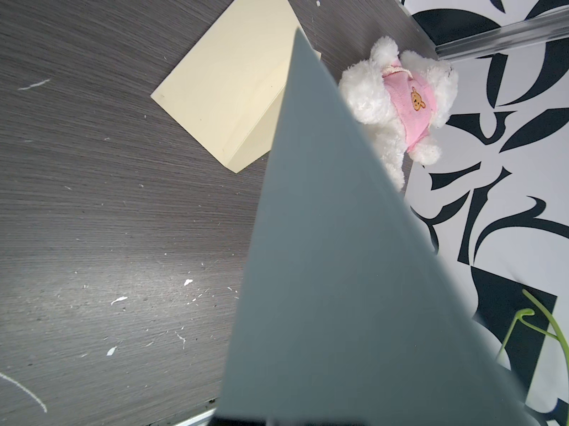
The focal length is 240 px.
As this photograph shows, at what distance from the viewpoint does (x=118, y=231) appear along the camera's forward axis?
0.848 ft

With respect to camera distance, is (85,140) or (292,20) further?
(292,20)

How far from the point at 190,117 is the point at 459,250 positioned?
63.6cm

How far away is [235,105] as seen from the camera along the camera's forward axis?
30.1 centimetres

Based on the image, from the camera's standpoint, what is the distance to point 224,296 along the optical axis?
14.02 inches

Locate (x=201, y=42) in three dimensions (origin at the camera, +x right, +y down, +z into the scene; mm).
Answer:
(-94, -182, 264)

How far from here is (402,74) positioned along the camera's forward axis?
396 mm

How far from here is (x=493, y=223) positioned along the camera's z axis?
20.79 inches

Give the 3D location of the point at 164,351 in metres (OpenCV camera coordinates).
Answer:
(-0.159, 0.172, 0.321)

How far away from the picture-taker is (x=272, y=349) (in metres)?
0.083

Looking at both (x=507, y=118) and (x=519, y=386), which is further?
(x=507, y=118)

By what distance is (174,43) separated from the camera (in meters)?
0.250

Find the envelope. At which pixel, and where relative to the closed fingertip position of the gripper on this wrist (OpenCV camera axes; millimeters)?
[229,87], offset (-68, -195, 195)

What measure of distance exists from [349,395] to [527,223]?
63.5cm

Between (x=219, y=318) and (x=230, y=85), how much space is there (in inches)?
12.07

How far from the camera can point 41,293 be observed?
23.3 centimetres

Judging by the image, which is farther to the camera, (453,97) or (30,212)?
(453,97)

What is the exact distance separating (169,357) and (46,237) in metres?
0.203
